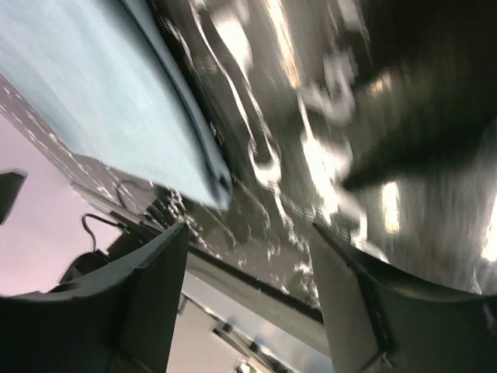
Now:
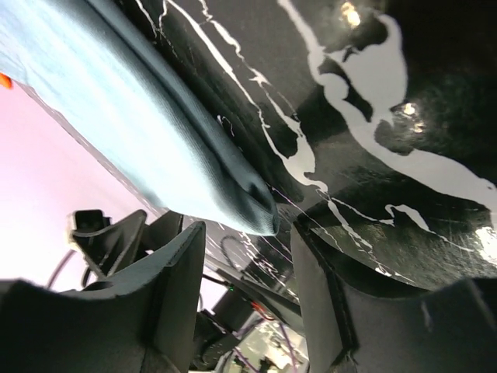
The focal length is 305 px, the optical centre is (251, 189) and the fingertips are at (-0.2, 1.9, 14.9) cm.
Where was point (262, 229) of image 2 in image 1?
[221, 205]
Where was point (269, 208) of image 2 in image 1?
[229, 191]
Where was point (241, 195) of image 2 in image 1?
[214, 182]
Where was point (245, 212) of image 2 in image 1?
[211, 192]
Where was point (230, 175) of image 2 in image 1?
[210, 168]
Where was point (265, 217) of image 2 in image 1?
[226, 197]
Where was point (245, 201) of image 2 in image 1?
[215, 186]
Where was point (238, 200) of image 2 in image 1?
[211, 185]
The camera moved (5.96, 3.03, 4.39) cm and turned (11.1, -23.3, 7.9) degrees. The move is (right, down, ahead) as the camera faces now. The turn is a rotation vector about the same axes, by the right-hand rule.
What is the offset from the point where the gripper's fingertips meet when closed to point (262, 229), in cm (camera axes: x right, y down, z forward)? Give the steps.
In image 1: (221, 205)
Lens distortion: small
Corrected for the turn = (221, 205) rotated by (-11.1, 23.3, -7.9) degrees = (356, 264)
Shift in x = 356 − 262 = 94 px
Pixels from centre = 356 − 251 = 105 px
Depth = (focal length × move right − pixels from centre × move ahead) ÷ shift = (305 × 5.96 − 105 × 4.39) ÷ 94 = (1817.8 − 460.95) ÷ 94 = 1356.85 ÷ 94 = 14.4 cm
Right of the camera = (x − centre x) × depth ÷ focal length = (262 − 251) × 14.4 ÷ 305 = 0.5 cm
Down from the camera = (y − centre y) × depth ÷ focal length = (229 − 189) × 14.4 ÷ 305 = 1.9 cm
Offset = (right, down, depth) − fingertips = (0.5, 1.9, 14.4) − (-0.2, 1.9, 14.9) = (0.7, 0.0, -0.5) cm
Between the fingers? yes
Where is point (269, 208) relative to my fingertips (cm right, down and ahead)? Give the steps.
In image 1: (229, 191)
Lens distortion: small
Corrected for the turn = (229, 191) rotated by (-11.1, 23.3, -7.9) degrees = (363, 248)
Shift in x = 363 − 269 = 94 px
Pixels from centre = 363 − 251 = 112 px
Depth = (focal length × move right − pixels from centre × move ahead) ÷ shift = (305 × 5.96 − 112 × 4.39) ÷ 94 = (1817.8 − 491.68) ÷ 94 = 1326.12 ÷ 94 = 14.1 cm
Right of the camera = (x − centre x) × depth ÷ focal length = (269 − 251) × 14.1 ÷ 305 = 0.8 cm
Down from the camera = (y − centre y) × depth ÷ focal length = (208 − 189) × 14.1 ÷ 305 = 0.9 cm
Offset = (right, down, depth) − fingertips = (0.8, 0.9, 14.1) − (-0.2, 1.9, 14.9) = (1.0, -1.0, -0.8) cm
Between the fingers? maybe
